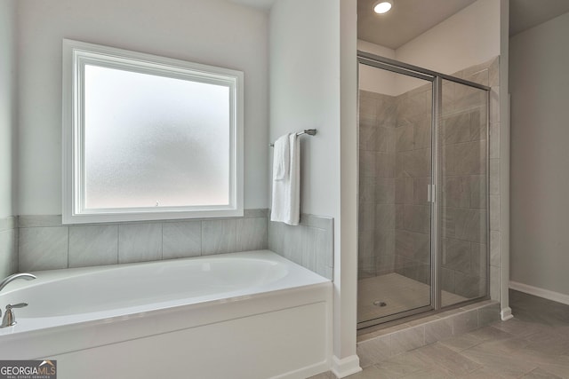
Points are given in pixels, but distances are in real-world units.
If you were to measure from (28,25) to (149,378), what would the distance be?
93.1 inches

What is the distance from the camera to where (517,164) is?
310 cm

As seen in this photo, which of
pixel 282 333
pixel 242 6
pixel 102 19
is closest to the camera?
pixel 282 333

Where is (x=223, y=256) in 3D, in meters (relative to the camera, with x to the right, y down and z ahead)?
(-0.52, 0.57, 2.45)

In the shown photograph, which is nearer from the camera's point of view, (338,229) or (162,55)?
(338,229)

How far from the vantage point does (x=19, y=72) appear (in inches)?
75.2

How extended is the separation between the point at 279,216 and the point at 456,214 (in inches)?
62.1

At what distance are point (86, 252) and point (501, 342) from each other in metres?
3.07

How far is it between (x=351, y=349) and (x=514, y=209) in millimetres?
2656

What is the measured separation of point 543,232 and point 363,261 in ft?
7.10

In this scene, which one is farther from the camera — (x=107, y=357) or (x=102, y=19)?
(x=102, y=19)

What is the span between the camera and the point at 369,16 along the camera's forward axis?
274 cm

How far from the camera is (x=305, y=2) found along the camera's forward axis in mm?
2088

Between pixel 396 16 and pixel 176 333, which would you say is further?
pixel 396 16

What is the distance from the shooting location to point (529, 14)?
2719mm

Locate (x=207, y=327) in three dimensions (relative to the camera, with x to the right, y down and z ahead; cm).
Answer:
(-39, 70, 144)

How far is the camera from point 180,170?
2463mm

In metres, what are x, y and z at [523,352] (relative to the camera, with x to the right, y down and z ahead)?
(1.59, 1.09, 1.90)

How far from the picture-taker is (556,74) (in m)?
2.79

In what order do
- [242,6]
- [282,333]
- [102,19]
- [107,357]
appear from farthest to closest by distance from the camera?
[242,6]
[102,19]
[282,333]
[107,357]

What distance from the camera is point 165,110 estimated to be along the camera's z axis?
2404 millimetres

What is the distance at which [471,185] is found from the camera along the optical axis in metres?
2.54

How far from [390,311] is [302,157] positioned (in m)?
1.32
